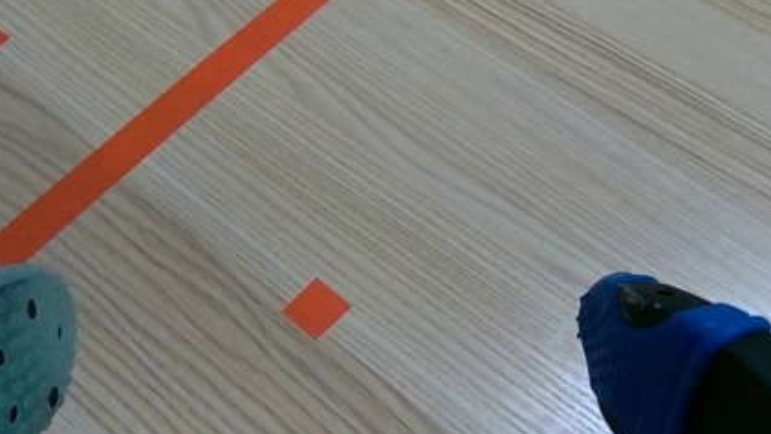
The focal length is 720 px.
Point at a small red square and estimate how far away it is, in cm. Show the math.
Location: (315, 310)
Edge pixels: (298, 327), (333, 292)
Size in pixels = √((333 - 298)² + (327 - 292)²) = 49 px
Actual size ≈ 2.0 cm
Distance = focal length · actual size / size in pixels = 720 · 2.0 / 49 = 29.4 cm
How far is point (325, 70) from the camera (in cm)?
33.9
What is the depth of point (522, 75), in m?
0.34
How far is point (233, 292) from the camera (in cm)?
29.0
